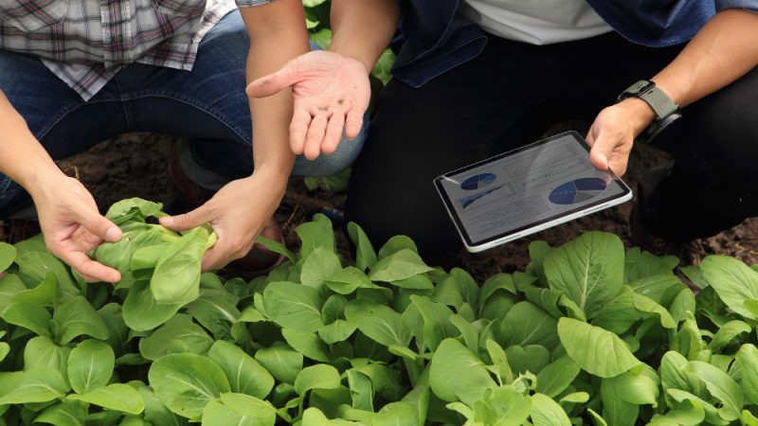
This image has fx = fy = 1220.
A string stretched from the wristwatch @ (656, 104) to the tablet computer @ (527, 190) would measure 0.18 m.
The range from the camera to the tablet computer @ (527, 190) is 1.46 m.
